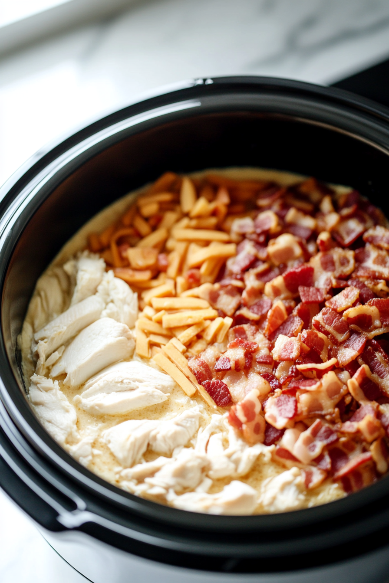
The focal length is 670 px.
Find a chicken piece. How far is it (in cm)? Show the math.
Pixel: (124, 389)
Endpoints: (74, 400), (172, 380)
Apparent size = √((172 - 74)² + (400 - 380)²) = 100 px
Actual size ≈ 6.0 cm
Distance = focal length × actual size / apparent size = 670 × 6.0 / 100 = 40.2 cm
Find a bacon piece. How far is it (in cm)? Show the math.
Pixel: (249, 417)
Endpoints: (246, 394), (254, 443)
Apparent size = √((254 - 246)² + (443 - 394)²) = 50 px
Actual size ≈ 2.8 cm
Distance = focal length × actual size / apparent size = 670 × 2.8 / 50 = 37.5 cm
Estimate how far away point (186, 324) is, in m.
0.44
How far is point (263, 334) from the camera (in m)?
0.43
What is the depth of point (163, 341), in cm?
43.9
